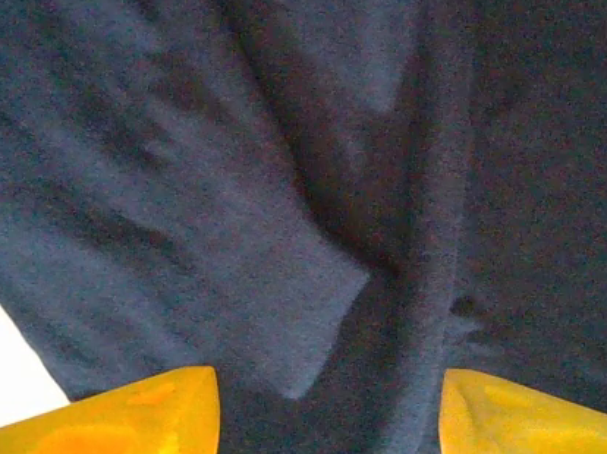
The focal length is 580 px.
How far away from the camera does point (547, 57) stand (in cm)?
17.6

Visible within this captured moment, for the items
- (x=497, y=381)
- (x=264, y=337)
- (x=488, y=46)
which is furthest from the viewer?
(x=264, y=337)

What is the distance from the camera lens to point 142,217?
0.202m

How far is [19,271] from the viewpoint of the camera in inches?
8.32

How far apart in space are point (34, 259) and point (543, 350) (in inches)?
7.24

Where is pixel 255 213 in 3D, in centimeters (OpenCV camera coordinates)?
(-1.6, -0.5, 19.8)

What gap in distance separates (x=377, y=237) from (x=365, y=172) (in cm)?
2.3

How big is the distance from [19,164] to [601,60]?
0.196 m

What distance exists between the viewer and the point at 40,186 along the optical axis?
202 millimetres

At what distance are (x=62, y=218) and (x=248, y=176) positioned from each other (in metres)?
0.068

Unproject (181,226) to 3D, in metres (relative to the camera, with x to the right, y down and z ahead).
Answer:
(-0.042, 0.000, 0.202)

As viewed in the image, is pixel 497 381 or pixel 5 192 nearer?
pixel 497 381

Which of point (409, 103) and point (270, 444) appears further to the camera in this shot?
point (270, 444)

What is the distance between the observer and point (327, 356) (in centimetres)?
21.0

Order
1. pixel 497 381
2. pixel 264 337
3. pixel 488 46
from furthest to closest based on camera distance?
pixel 264 337
pixel 488 46
pixel 497 381

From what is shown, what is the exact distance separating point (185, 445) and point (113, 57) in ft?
0.480

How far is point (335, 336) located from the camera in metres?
0.208

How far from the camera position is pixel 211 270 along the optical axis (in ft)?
0.673

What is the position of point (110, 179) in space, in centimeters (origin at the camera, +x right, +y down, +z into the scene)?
(-6.6, -1.7, 19.9)

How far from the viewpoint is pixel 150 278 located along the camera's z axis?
0.682 ft

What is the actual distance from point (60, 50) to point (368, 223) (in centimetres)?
11.7

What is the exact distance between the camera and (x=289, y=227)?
19.8cm
